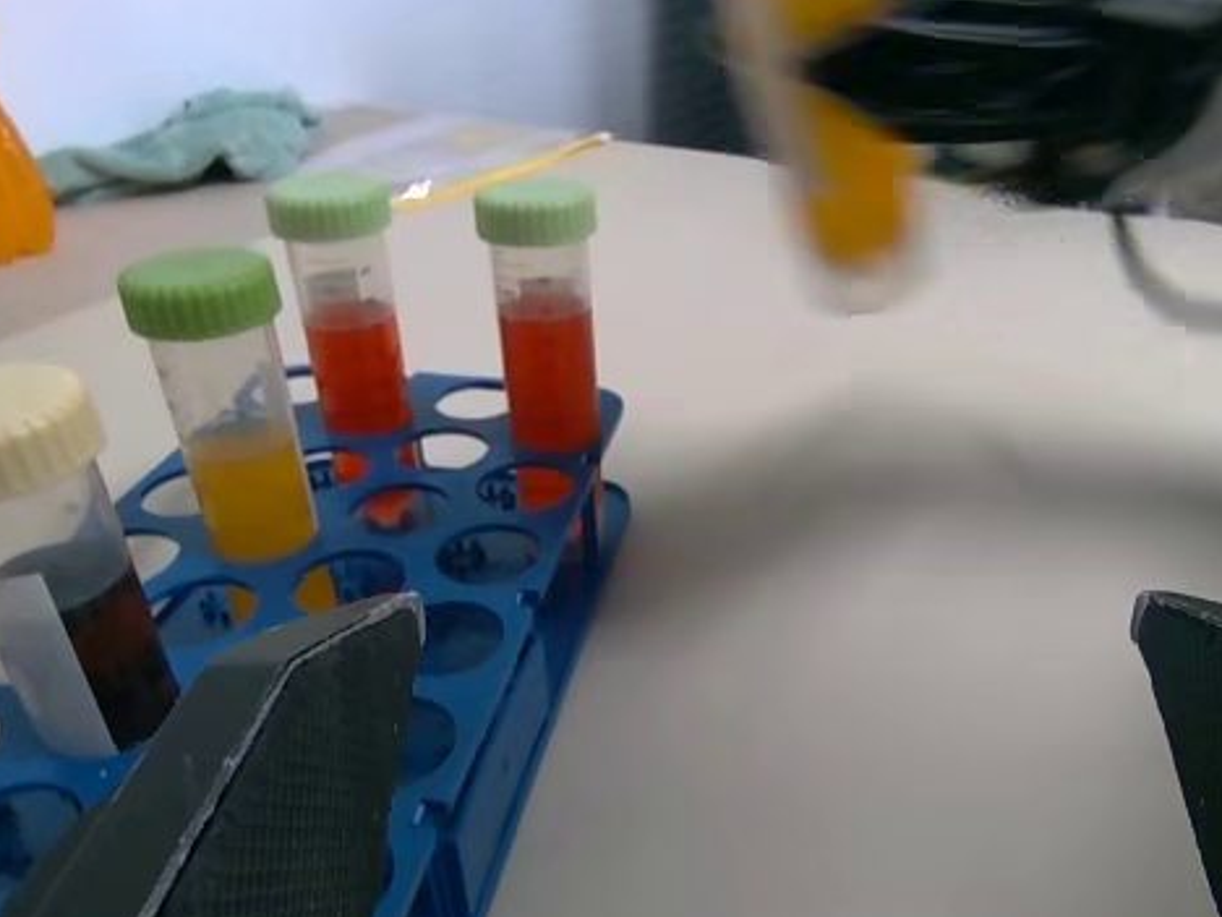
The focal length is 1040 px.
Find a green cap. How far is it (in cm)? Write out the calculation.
Location: (199, 293)
Opposite edges: (123, 305), (275, 284)
Apparent size = √((275 - 123)² + (305 - 284)²) = 153 px
Actual size ≈ 3.3 cm
Distance from the camera = focal length · actual size / apparent size = 1040 · 3.3 / 153 = 22.4 cm
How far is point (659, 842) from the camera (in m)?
0.24
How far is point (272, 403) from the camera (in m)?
0.25
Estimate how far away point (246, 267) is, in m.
0.24
